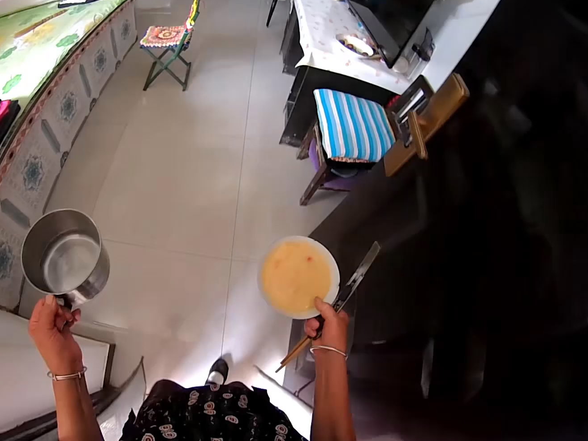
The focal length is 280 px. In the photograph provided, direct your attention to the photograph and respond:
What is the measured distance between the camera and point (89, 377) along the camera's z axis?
0.805 metres

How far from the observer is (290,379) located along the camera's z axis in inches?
45.49

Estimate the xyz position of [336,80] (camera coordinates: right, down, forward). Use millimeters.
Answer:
(302, -881, 1595)

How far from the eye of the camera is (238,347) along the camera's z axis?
50.08 inches

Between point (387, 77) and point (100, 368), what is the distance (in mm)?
1971

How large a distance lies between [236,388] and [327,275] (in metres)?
0.275

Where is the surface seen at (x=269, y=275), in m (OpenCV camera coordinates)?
(-0.042, 0.098, 0.485)

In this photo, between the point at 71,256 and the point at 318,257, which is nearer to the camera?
the point at 71,256

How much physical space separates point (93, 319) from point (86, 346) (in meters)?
0.220

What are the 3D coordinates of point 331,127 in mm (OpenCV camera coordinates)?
(186, -426, 1231)

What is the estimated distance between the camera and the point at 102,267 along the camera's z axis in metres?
0.362

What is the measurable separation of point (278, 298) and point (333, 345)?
0.417ft

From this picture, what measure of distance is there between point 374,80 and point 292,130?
674 mm

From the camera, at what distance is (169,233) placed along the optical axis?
4.315ft

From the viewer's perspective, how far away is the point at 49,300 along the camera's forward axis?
24.5cm

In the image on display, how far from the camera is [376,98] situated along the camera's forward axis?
2176 mm

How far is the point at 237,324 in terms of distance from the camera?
1.330 m

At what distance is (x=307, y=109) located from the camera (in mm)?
1582

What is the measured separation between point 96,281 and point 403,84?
155.1cm

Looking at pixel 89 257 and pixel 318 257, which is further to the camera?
pixel 318 257
